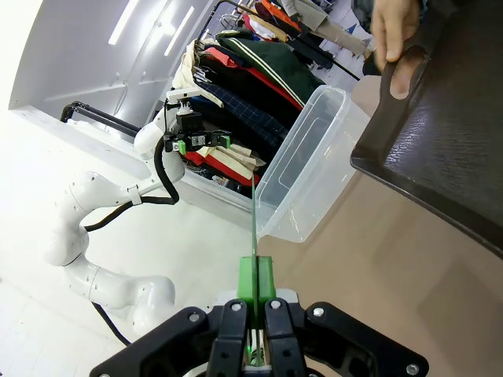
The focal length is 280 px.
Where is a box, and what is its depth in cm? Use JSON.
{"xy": [306, 165], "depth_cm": 48.1}
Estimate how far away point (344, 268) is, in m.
0.43
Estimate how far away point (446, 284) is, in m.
0.24
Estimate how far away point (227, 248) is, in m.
1.93
